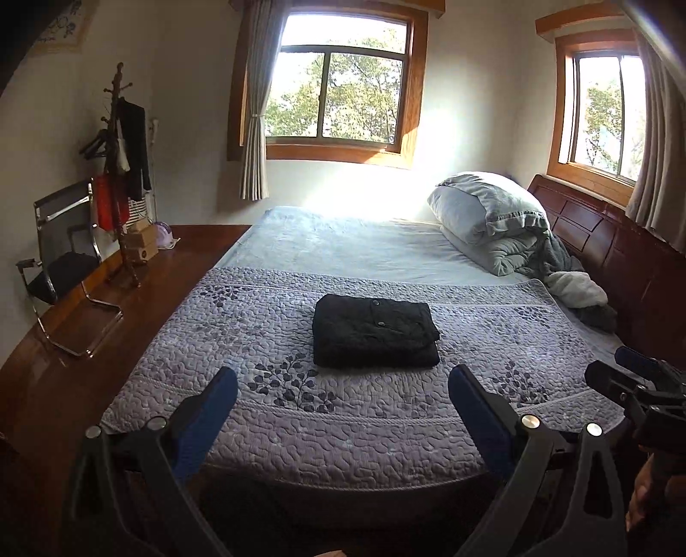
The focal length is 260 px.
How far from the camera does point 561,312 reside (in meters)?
0.879

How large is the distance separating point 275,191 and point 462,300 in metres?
1.896

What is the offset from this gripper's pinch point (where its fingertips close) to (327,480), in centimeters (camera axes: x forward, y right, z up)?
(25.3, -2.7, -30.7)

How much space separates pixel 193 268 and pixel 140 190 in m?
0.814

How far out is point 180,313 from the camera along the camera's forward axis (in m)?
0.715

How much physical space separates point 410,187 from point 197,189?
6.676 feet

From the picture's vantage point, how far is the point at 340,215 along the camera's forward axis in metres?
1.738

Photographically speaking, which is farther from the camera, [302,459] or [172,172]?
[172,172]

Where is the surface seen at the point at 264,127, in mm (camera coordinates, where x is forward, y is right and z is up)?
(1800, -651, 1355)

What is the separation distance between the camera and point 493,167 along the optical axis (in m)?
2.071

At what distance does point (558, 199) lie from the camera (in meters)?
1.343

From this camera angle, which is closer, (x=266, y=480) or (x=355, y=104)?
(x=266, y=480)

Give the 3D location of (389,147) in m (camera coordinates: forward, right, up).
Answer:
(2.082, 0.417, 1.293)

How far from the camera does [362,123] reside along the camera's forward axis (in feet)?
6.589

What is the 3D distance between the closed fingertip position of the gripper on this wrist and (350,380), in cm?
48.0

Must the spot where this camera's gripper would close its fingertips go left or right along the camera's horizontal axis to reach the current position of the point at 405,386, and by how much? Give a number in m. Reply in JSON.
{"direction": "right", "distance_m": 0.149}

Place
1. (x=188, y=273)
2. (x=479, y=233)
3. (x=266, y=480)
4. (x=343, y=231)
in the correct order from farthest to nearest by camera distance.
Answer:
(x=188, y=273), (x=343, y=231), (x=479, y=233), (x=266, y=480)

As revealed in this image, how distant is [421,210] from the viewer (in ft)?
7.503

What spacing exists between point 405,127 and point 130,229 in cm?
257.3

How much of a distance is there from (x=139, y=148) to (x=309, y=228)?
56.19 inches

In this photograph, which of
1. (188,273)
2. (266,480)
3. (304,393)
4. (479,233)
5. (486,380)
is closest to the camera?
(266,480)

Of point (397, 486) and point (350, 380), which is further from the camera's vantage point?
point (350, 380)

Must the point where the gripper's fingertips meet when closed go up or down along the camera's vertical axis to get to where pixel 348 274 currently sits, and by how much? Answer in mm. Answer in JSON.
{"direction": "up", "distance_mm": 106}

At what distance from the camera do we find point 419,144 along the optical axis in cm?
200.5

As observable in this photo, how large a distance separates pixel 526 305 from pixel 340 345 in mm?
865

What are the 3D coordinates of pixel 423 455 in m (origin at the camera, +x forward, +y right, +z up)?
(0.426, 0.158, -0.323)

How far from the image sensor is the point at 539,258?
115.0 cm
